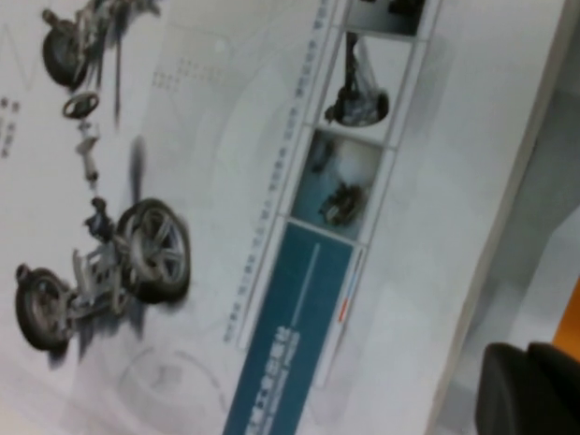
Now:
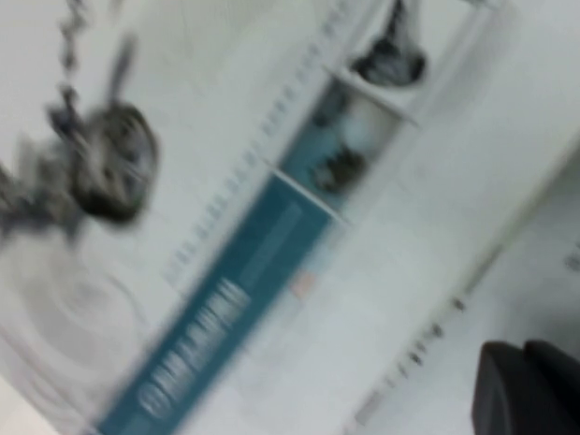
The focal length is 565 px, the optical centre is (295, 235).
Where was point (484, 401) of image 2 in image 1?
on the gripper
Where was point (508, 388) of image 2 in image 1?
on the gripper
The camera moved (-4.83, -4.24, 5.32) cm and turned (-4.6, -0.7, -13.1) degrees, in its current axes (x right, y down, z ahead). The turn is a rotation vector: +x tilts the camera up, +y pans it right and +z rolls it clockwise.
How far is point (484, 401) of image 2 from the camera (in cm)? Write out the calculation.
Match in image 1: it moves with the camera, so can't triangulate
Depth by eye ≈ 11.3 cm
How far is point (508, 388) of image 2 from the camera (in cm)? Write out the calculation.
Match in image 1: it moves with the camera, so can't triangulate
Depth by eye ≈ 9.6 cm
